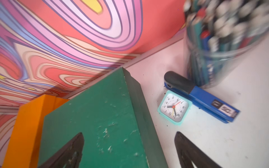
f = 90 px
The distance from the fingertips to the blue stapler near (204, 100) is one hundred seventy-six millimetres.
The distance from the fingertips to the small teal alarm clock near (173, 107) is one hundred sixty-four millimetres.
